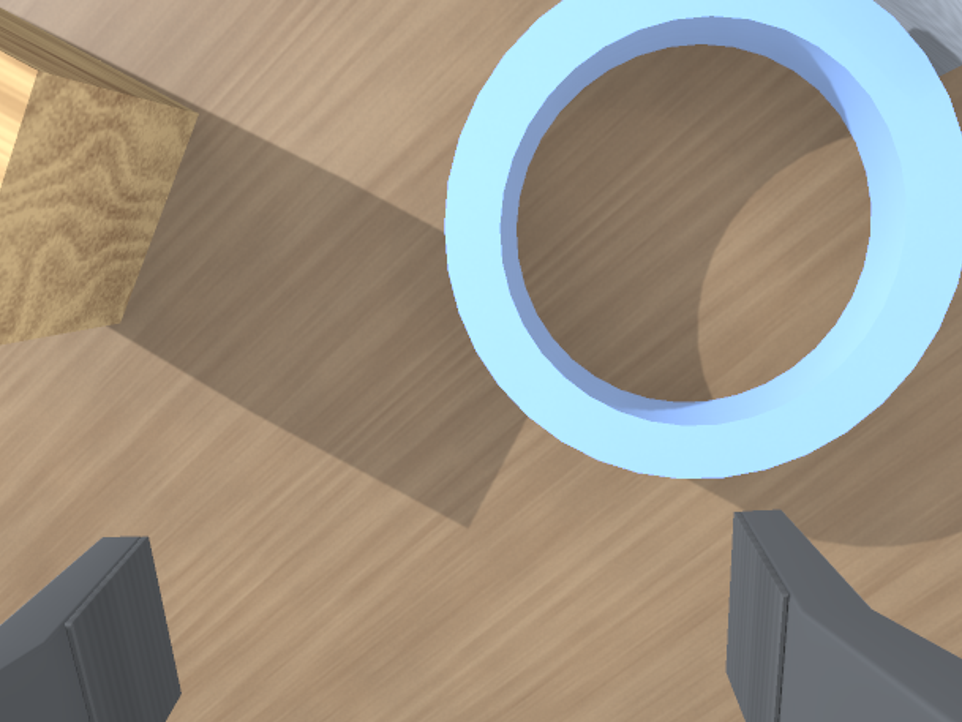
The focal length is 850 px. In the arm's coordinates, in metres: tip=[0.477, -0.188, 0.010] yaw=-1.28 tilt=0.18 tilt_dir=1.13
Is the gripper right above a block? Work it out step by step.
Block: at (49, 180)
Where the gripper would land: (537, 425)
Error right in the picture ≈ -0.084 m
Error up in the picture ≈ 0.058 m
Picture right, in the arm's axes = (cos(yaw), sin(yaw)) = (cos(-1.28), sin(-1.28)) = (0.287, -0.958)
Picture up, in the arm's axes = (-sin(yaw), cos(yaw)) = (0.958, 0.287)
Move = error right × picture right + error up × picture up = -0.084 × (0.287, -0.958) + 0.058 × (0.958, 0.287) = (0.031, 0.097) m
Target = tip + move = (0.477, -0.188) + (0.031, 0.097) = (0.508, -0.091) m
Length of the move = √(0.031² + 0.097²) = 0.102 m
Lined up (within 0.02 m)? 0.102 ≥ 0.02, so no
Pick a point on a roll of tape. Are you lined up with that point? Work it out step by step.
Roll of tape: at (888, 286)
Where the gripper would land: (537, 425)
Error right in the picture ≈ 0.071 m
Error up in the picture ≈ 0.031 m
Picture right, in the arm's axes = (cos(yaw), sin(yaw)) = (cos(-1.28), sin(-1.28)) = (0.287, -0.958)
Picture up, in the arm's axes = (-sin(yaw), cos(yaw)) = (0.958, 0.287)
Move = error right × picture right + error up × picture up = 0.071 × (0.287, -0.958) + 0.031 × (0.958, 0.287) = (0.050, -0.059) m
Target = tip + move = (0.477, -0.188) + (0.050, -0.059) = (0.527, -0.247) m
Length of the move = √(0.050² + (-0.059)²) = 0.077 m
Lined up (within 0.02 m)? 0.077 ≥ 0.02, so no
